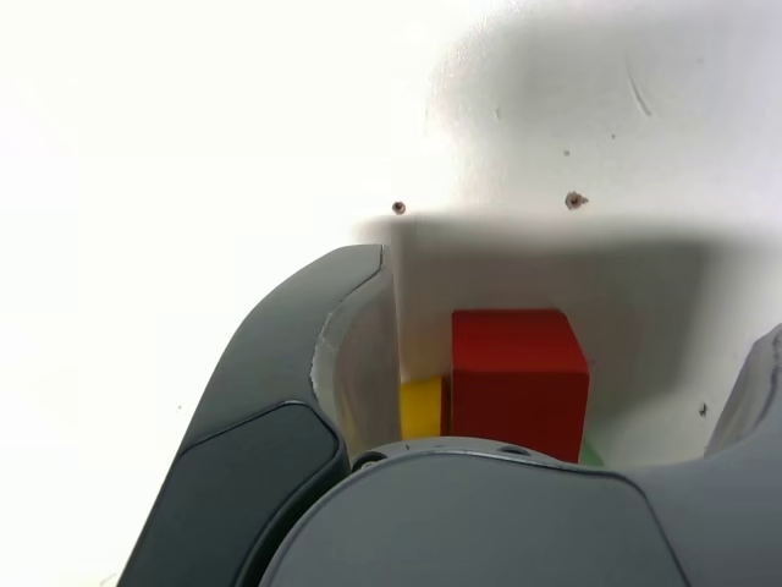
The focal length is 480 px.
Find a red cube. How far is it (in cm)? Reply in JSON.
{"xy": [517, 378], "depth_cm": 13.6}
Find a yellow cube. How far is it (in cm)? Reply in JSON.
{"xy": [420, 405], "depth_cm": 18.3}
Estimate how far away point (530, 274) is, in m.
0.169
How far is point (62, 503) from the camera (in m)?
0.255
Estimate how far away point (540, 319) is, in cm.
16.6
